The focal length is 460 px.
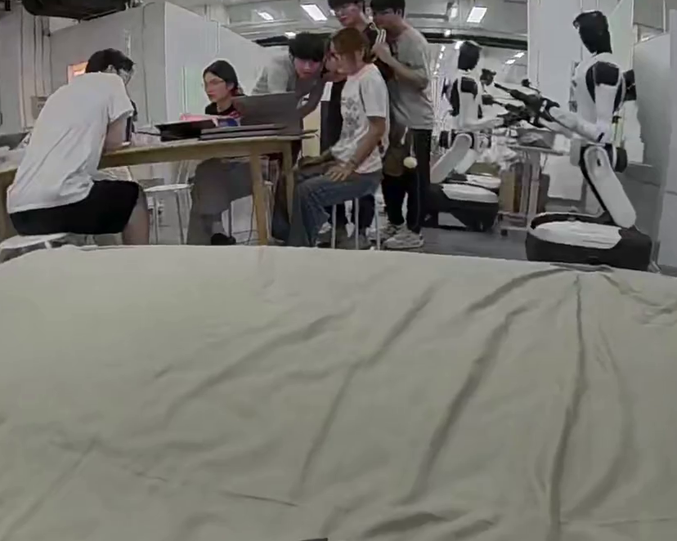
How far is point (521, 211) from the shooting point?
4224mm

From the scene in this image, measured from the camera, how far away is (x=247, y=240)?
2.630 meters

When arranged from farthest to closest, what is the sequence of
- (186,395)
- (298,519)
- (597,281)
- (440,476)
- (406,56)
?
(406,56) → (597,281) → (186,395) → (440,476) → (298,519)

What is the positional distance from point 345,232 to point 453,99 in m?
1.613

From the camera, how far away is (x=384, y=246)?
311.6 centimetres

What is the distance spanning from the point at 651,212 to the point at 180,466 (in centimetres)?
331.8

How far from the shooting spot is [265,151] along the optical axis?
1906 mm

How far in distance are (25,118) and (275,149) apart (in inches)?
259.82

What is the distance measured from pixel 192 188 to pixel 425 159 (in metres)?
1.482

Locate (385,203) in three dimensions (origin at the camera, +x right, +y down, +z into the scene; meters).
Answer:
(0.320, -0.466, 3.171)

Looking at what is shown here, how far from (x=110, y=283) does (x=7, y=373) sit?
0.397 m

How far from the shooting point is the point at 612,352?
0.583 m

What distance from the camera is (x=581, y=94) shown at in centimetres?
223.5

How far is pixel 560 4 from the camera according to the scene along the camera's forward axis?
4.781 m

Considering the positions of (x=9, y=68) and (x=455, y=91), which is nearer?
(x=455, y=91)

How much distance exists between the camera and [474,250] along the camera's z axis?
3.152 m

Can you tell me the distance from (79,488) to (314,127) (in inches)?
99.98

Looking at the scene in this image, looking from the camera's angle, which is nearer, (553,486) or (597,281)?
(553,486)

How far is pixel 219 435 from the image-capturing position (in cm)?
41.1

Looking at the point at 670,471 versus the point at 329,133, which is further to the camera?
the point at 329,133

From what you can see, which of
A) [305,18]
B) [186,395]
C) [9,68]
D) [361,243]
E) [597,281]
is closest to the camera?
[186,395]

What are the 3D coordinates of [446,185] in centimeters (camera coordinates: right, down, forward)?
(86.7, -70.0, 370.4)

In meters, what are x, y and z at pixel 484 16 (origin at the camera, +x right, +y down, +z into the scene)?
(2.311, -4.171, 6.682)
